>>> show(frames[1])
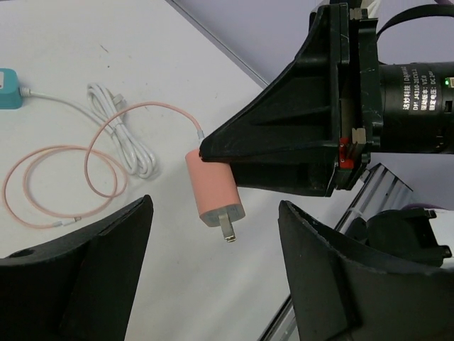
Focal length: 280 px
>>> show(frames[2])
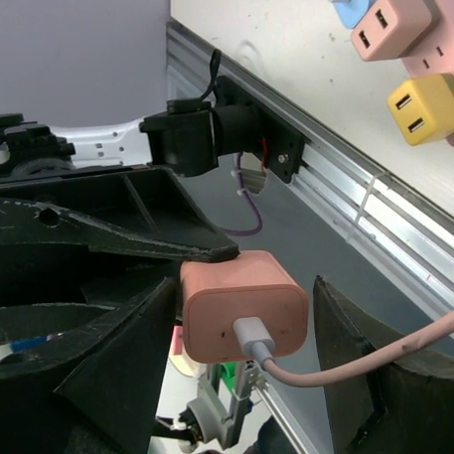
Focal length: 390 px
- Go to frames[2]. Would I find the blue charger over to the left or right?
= right
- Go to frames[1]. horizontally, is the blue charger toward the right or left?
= left
